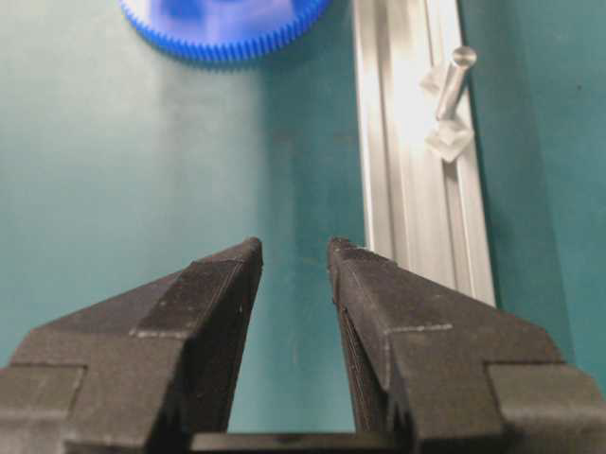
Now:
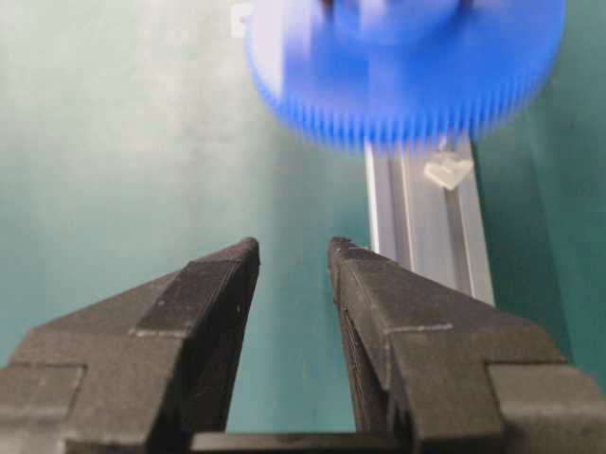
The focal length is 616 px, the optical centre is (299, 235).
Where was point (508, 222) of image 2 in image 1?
[509, 195]
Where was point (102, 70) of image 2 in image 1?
[72, 23]
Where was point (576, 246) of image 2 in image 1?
[578, 221]
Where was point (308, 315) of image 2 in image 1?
[297, 295]
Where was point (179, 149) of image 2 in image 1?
[158, 114]
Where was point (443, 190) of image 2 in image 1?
[441, 162]
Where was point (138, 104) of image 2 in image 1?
[113, 62]
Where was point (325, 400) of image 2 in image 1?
[315, 385]
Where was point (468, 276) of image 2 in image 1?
[465, 256]
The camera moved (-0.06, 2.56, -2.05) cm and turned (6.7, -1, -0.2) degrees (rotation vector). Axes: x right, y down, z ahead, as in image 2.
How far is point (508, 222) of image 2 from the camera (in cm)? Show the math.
Match in image 1: (509, 195)
Lens distortion: small
Corrected for the turn = (509, 195) rotated by (-6.7, 1, 0.2) degrees = (521, 268)
Disparity in y = 268 - 222 = 46 px
Pixels from centre = 268 - 235 = 33 px
Depth = (focal length * move down - pixels from centre * move ahead) / disparity = (616 * 2.56 - 33 * (-2.05)) / 46 = (1576.96 - (-67.65)) / 46 = 1644.61 / 46 = 35.8 cm
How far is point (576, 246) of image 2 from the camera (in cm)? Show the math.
Match in image 1: (578, 221)
Lens distortion: small
Corrected for the turn = (578, 221) rotated by (-6.7, 1, 0.2) degrees = (592, 294)
Disparity in y = 294 - 246 = 48 px
Pixels from centre = 294 - 235 = 59 px
Depth = (focal length * move down - pixels from centre * move ahead) / disparity = (616 * 2.56 - 59 * (-2.05)) / 48 = (1576.96 - (-120.95)) / 48 = 1697.91 / 48 = 35.4 cm
